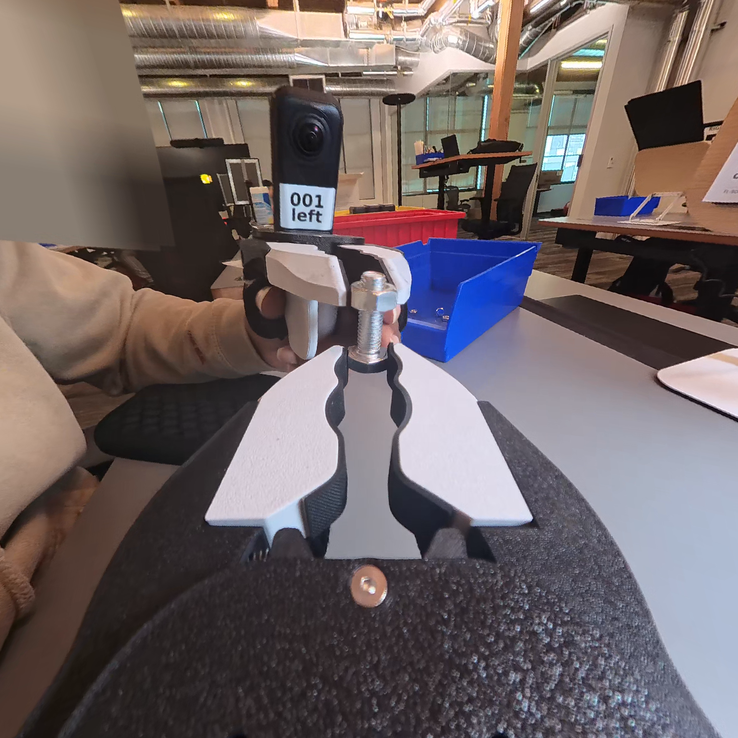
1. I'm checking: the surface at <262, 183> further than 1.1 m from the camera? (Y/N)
Y.
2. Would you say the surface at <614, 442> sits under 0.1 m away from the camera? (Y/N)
N.
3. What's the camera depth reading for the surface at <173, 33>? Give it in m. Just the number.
3.87
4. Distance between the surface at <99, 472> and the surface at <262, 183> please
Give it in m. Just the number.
2.75
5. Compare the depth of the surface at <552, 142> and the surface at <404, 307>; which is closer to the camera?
surface at <404, 307>
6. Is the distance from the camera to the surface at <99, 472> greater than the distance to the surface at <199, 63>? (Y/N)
N.
